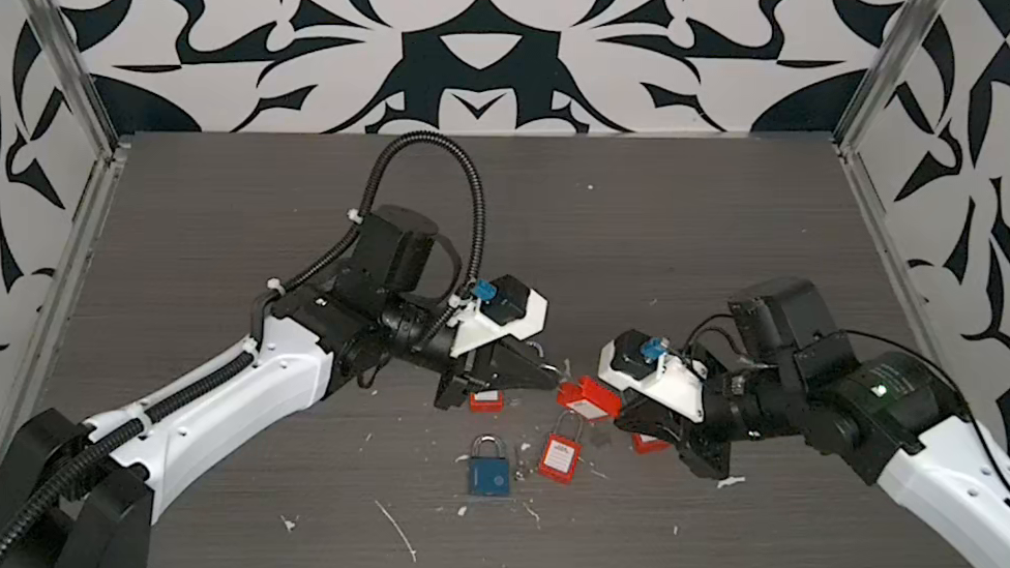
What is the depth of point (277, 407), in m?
0.570
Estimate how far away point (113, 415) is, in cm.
47.4
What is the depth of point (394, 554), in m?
0.843
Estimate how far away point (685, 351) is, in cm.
70.0
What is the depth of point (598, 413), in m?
0.722
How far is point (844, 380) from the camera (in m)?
0.549
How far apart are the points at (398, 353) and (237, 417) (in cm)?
19.0
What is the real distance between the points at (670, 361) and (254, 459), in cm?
51.4
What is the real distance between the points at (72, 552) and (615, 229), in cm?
85.5
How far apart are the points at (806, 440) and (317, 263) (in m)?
0.408
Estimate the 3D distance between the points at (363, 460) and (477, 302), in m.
0.362
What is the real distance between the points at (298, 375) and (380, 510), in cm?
37.0
